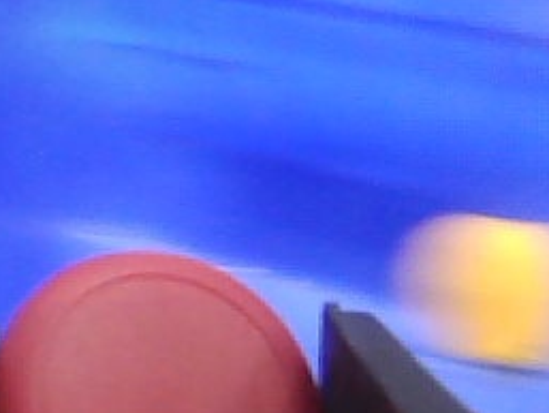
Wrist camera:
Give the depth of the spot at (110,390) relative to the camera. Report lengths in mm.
100 millimetres

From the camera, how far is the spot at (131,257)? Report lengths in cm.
10.8 centimetres

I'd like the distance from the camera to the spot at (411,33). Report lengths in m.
0.253 metres

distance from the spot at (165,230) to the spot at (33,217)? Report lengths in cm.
4.9 centimetres

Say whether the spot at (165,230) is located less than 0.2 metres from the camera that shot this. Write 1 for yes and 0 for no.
0

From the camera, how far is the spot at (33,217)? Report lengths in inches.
13.6 inches

